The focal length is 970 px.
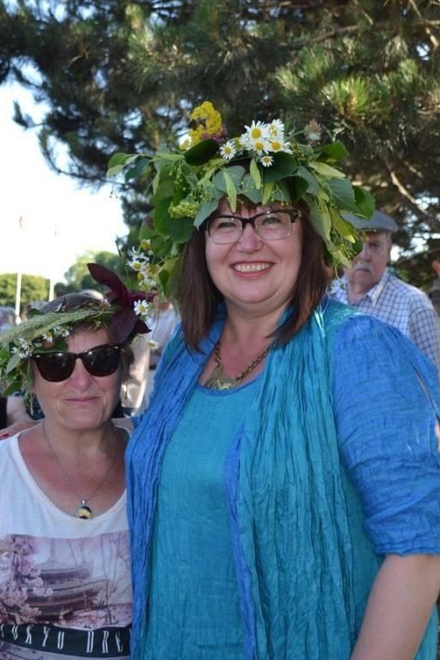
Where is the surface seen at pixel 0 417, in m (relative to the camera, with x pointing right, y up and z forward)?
(-1.77, -0.70, 7.81)

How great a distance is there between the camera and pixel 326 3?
8397 millimetres

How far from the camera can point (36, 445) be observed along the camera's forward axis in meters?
2.15

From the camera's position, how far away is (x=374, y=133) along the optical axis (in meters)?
5.93

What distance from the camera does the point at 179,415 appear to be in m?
1.94

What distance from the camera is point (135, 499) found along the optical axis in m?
1.94

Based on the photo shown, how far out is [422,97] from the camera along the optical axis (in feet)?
19.6

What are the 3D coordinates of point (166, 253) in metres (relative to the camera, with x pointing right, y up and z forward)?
(-0.12, 0.18, 2.23)

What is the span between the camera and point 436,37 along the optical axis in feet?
21.9

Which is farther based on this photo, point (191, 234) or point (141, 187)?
point (141, 187)

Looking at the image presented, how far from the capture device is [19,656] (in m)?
1.95

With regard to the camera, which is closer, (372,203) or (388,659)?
(388,659)

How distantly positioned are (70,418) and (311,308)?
60 cm

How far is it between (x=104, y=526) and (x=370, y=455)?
2.13ft

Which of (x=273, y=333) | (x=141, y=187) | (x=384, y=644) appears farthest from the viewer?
(x=141, y=187)

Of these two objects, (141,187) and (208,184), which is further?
(141,187)

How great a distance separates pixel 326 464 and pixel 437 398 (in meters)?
0.29

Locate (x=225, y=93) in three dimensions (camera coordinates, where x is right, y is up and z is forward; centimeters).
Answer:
(4, 178, 723)

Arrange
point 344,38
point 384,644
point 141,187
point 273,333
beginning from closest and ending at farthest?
point 384,644, point 273,333, point 344,38, point 141,187

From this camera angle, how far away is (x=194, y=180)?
2059 mm

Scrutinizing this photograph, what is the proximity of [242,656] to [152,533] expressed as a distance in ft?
0.93

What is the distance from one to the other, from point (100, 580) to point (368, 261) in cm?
352

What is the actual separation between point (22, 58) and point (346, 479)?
10326mm
